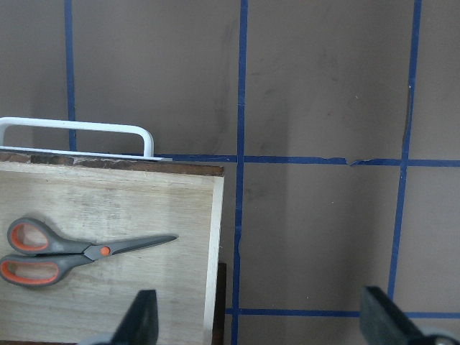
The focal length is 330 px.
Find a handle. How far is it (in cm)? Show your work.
Location: (24, 271)
Endpoints: (46, 257), (46, 286)
Apparent size = 286 - 257 = 29 px
Physical size ≈ 3.2 cm
Depth = focal length · physical size / apparent size = 330 · 3.2 / 29 = 36.4 cm
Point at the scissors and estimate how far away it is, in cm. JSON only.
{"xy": [53, 255], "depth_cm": 36.6}
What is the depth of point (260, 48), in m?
0.463
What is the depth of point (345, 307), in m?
0.514
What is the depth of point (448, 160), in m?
0.482
